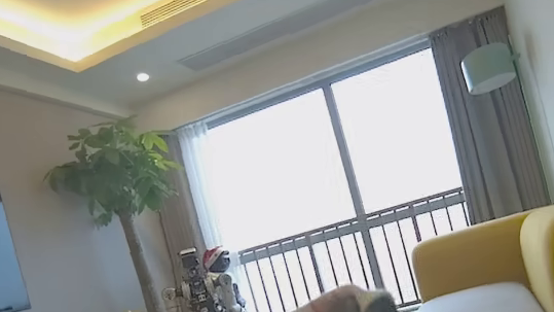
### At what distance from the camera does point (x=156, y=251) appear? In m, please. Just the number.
4.00

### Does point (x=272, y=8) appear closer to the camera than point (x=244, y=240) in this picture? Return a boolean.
true

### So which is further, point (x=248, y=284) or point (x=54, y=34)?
point (x=248, y=284)

